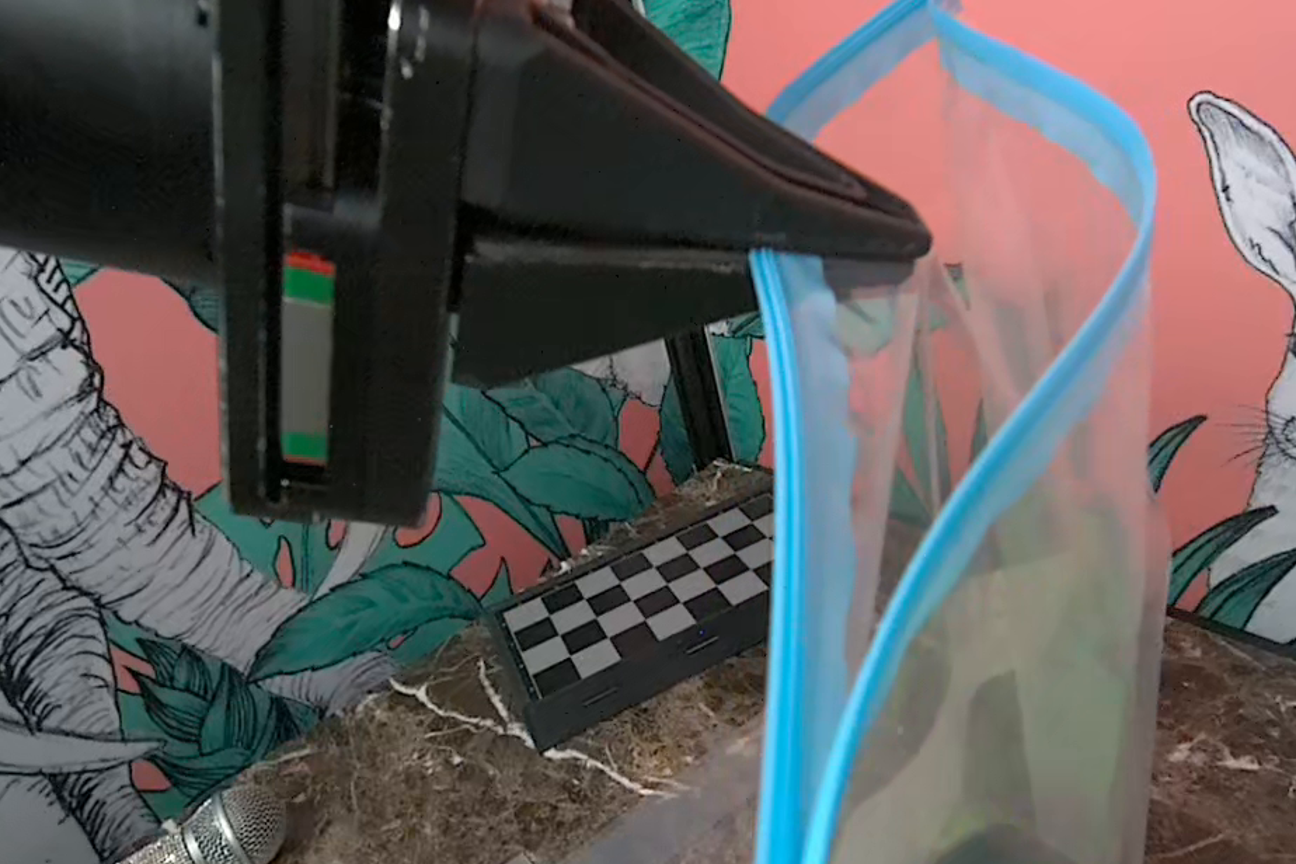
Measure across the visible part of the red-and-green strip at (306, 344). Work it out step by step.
Real size ≈ 2.7 cm
Endpoints: (305, 466), (308, 254)
Size in pixels = √((308 - 305)² + (466 - 254)²) = 212 px
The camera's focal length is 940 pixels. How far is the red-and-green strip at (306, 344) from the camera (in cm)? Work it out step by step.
Depth = focal length · real size / size in pixels = 940 · 2.7 / 212 = 12.0 cm
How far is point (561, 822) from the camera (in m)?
0.555
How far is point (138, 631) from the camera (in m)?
0.636
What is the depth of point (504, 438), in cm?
78.9
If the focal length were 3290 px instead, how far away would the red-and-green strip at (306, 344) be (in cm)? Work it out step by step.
Depth = focal length · real size / size in pixels = 3290 · 2.7 / 212 = 41.9 cm
